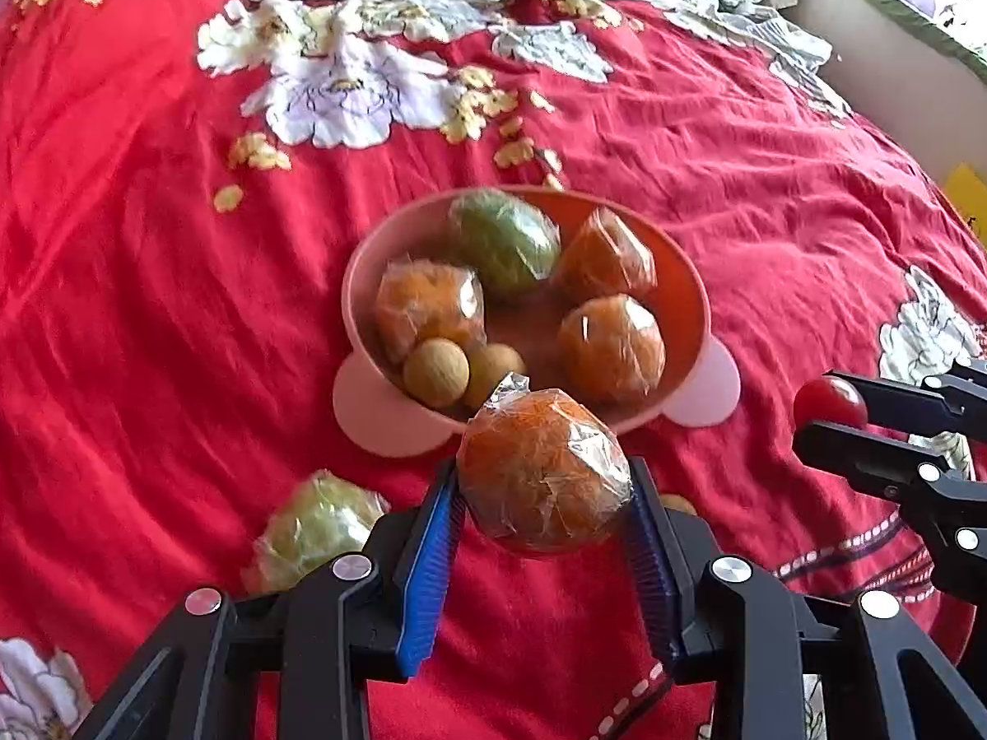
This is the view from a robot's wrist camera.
- Would it be wrong to deny that the red tomato at pixel <834, 400> is to the right of the green fruit at pixel <505, 236>, from the camera's perspective?
= yes
- Suppose the green fruit at pixel <505, 236> and the red tomato at pixel <834, 400> switched positions. On which side of the red tomato at pixel <834, 400> would the green fruit at pixel <505, 236> then be, left or right?
= right
